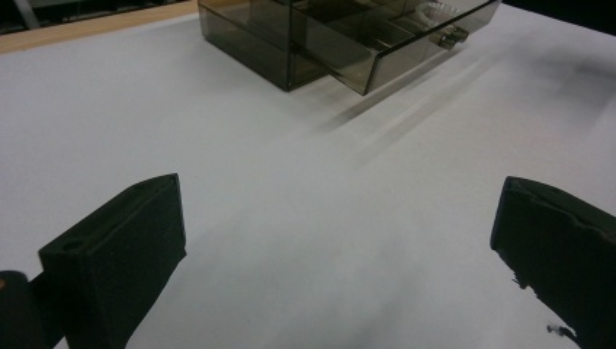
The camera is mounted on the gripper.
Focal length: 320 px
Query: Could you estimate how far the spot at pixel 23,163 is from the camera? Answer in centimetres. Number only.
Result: 19.2
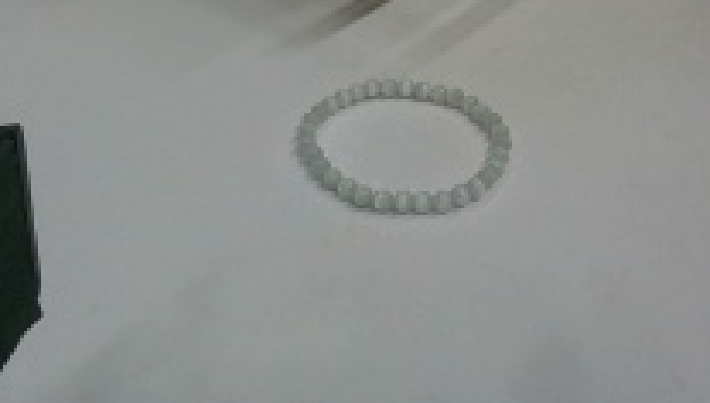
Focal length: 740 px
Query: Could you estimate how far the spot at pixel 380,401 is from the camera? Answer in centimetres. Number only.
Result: 17.3
